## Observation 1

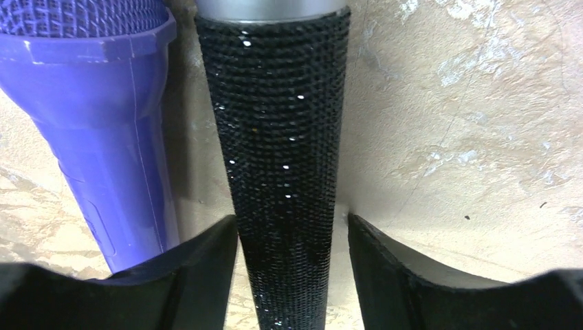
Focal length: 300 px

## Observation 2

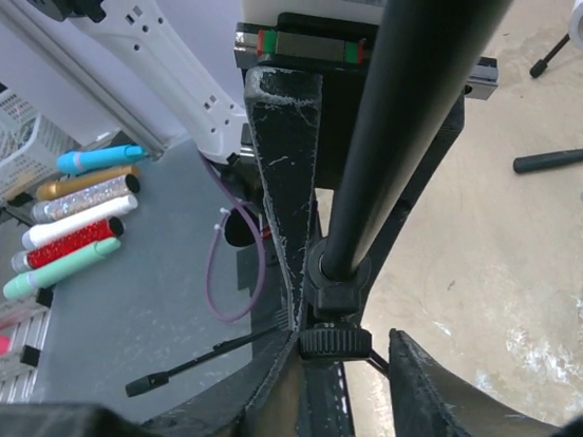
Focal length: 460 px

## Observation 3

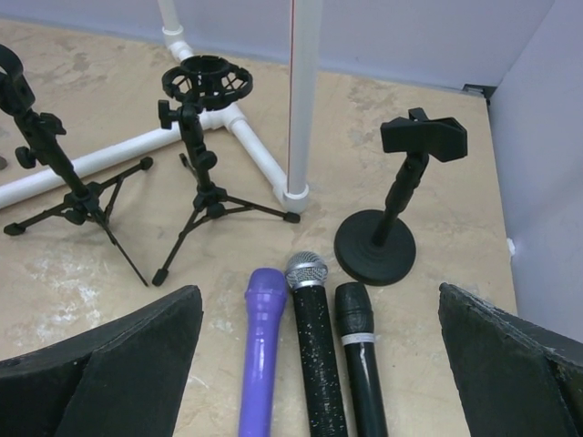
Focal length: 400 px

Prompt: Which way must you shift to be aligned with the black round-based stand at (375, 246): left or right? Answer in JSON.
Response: {"estimate": "right"}

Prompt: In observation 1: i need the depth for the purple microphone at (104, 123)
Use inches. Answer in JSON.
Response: {"estimate_in": 3.3}

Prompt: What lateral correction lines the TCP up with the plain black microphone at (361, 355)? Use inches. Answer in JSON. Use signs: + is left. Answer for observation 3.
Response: {"left_in": -1.7}

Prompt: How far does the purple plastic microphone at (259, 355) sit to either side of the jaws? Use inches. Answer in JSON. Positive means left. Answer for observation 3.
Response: {"left_in": 2.6}

